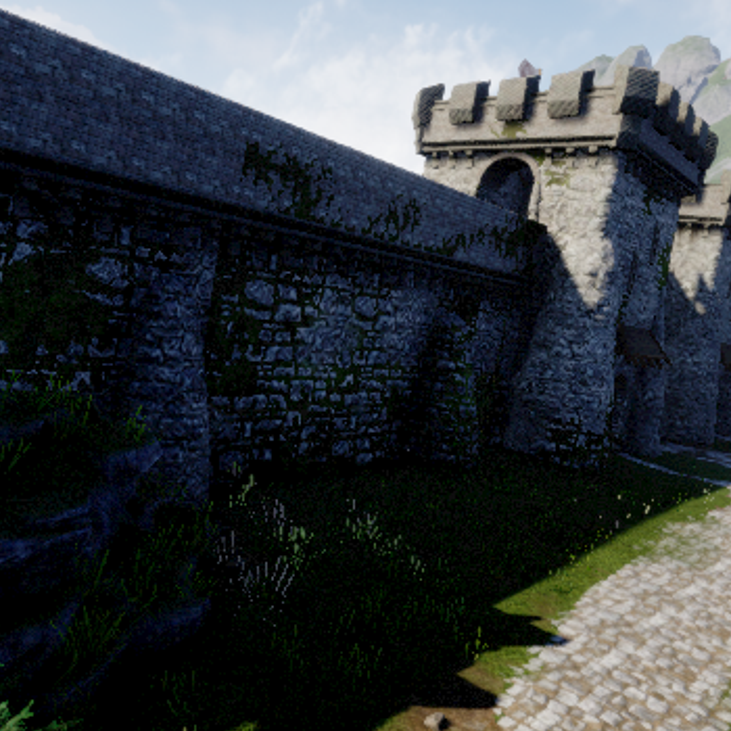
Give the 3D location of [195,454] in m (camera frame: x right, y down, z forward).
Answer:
(-4.22, 2.11, 16.10)

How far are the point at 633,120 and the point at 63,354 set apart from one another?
25.2 m

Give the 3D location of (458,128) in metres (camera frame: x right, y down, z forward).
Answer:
(4.51, -12.04, 33.67)

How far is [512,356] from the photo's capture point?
32.4m

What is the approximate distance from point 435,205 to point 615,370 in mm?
14860

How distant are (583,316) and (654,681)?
1959 centimetres

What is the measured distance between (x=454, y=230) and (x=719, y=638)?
50.4ft

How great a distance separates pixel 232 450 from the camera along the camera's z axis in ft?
63.5

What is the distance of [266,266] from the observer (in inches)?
746

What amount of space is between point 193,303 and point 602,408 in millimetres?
20331

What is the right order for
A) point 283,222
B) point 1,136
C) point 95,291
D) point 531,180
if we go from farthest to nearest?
point 531,180
point 283,222
point 95,291
point 1,136

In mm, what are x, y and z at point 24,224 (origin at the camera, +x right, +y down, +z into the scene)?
(-7251, -3016, 13195)

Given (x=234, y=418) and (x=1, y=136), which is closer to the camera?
(x=1, y=136)

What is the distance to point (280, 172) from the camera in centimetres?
1798

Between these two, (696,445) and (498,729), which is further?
(696,445)

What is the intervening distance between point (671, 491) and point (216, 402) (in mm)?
19468

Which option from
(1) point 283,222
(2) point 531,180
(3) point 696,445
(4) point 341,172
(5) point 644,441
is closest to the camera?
(1) point 283,222

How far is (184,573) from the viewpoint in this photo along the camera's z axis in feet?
37.7

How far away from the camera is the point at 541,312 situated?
31589 mm

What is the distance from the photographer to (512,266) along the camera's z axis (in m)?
29.6

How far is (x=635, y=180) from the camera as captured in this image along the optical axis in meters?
31.6

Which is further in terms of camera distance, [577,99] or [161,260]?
[577,99]

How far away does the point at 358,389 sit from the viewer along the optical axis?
927 inches
